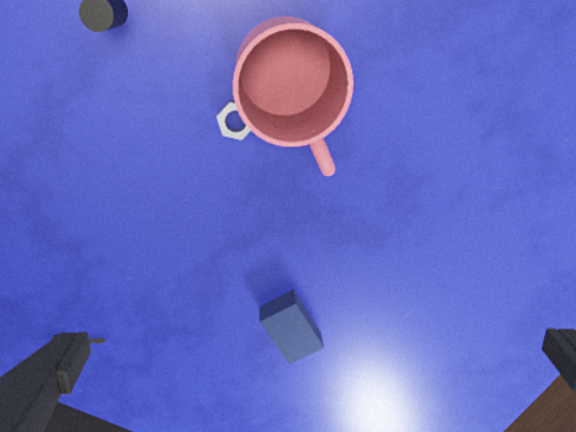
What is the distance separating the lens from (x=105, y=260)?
0.463 metres

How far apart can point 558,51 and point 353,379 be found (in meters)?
0.332

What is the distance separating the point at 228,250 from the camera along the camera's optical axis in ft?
1.534

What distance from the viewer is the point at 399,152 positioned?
44.5 cm

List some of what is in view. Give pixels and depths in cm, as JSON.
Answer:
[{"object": "mug", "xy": [293, 85], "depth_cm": 41.5}, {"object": "cylinder", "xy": [102, 12], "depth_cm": 34.6}, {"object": "nut", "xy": [225, 127], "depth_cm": 41.3}]

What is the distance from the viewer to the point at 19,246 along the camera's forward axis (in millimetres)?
452

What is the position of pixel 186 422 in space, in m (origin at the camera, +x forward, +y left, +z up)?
(0.538, 0.103, -0.209)

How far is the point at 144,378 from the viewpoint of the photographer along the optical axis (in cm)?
51.3

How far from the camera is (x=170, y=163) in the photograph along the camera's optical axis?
1.426 feet

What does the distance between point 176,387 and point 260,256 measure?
0.163 metres

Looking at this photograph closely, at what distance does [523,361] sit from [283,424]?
0.244m

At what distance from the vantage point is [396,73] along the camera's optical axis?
42.1 cm

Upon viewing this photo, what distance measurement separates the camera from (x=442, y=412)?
0.554 m

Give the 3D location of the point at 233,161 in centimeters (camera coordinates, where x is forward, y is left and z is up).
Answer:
(43.8, 4.5, 4.3)
